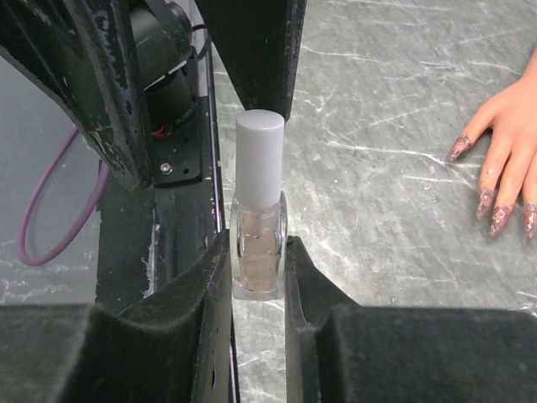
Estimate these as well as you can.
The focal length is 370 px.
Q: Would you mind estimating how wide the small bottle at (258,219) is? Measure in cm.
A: ~1.9 centimetres.
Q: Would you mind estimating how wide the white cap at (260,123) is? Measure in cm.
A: ~1.5 centimetres.
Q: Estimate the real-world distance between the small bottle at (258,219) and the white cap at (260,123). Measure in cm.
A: ~3.3 centimetres.
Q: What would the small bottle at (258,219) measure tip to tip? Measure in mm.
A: ~68 millimetres.
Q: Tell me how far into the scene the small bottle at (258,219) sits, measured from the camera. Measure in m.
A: ~0.129 metres.
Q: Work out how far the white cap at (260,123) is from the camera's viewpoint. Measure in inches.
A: ~4.5 inches.
